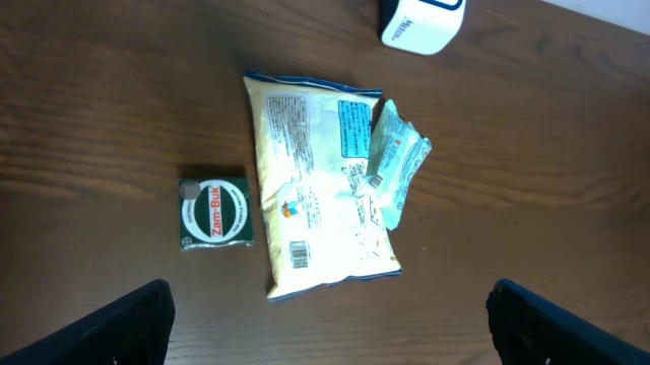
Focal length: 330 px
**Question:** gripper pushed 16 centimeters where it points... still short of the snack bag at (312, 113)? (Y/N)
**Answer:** Y

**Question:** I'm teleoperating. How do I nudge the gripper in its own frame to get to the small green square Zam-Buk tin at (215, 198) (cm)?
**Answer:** 10.0 left / 6.9 down / 18.7 forward

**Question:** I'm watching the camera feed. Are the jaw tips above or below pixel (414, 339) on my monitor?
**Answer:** above

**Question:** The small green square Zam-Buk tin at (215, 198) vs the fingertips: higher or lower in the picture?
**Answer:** higher

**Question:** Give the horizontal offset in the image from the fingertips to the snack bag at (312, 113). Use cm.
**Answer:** 1.4 left

